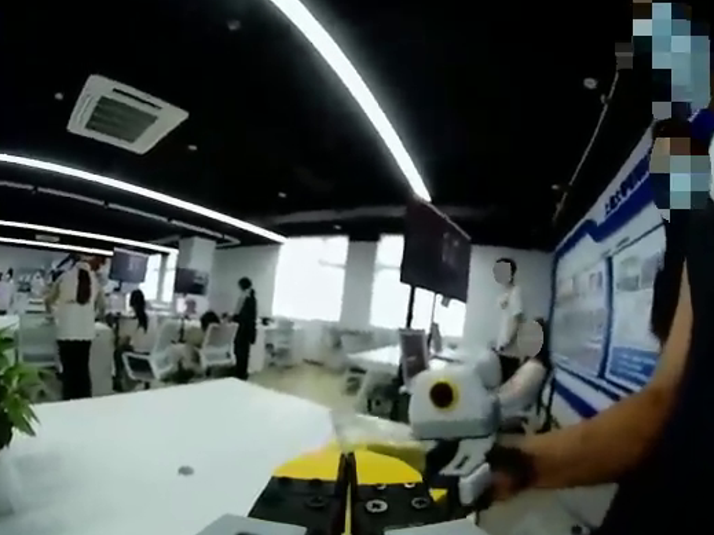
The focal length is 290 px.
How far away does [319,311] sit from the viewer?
16.785 feet

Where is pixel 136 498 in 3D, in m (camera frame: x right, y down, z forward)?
(-0.411, 0.403, 0.284)

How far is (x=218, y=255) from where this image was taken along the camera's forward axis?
633.1 centimetres

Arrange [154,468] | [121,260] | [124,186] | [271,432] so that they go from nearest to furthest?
[154,468], [271,432], [121,260], [124,186]

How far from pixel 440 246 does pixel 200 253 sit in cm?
572.7

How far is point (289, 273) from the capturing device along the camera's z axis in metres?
5.567

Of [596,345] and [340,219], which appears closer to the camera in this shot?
[596,345]

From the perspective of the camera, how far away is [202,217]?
5102 mm

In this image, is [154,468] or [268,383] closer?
[154,468]

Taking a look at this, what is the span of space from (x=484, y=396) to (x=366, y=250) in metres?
4.945

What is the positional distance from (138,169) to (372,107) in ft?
9.882

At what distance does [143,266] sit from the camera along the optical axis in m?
2.719

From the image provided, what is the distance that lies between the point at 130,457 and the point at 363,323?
445.7 cm

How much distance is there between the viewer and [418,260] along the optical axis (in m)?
1.065

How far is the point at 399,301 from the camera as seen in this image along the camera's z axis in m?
4.685

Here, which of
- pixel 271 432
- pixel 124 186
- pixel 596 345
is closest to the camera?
pixel 271 432

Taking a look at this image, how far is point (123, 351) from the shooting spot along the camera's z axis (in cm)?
202.5

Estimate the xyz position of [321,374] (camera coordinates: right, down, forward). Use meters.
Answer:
(-0.547, 1.630, 4.213)

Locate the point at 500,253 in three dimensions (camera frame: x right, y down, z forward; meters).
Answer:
(2.246, -0.276, 4.210)

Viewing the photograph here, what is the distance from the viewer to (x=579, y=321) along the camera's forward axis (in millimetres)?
2316

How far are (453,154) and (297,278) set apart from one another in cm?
373.5

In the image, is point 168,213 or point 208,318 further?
point 168,213

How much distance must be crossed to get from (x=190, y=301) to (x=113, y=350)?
4.334ft
